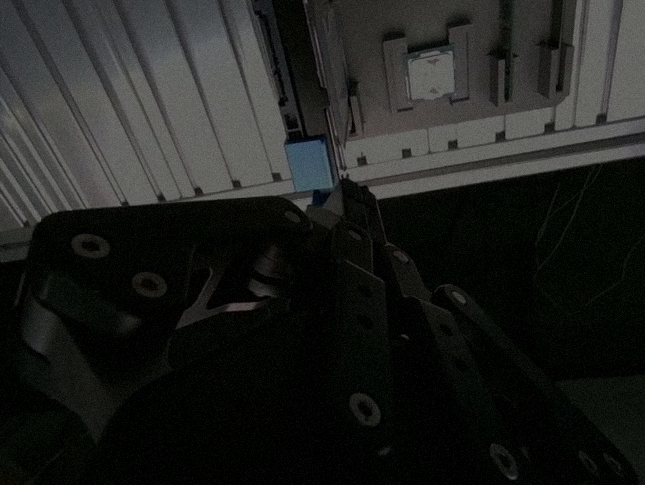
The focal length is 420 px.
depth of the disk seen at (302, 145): 201mm
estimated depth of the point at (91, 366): 67mm
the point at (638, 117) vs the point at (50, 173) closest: the point at (638, 117)
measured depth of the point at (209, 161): 383mm
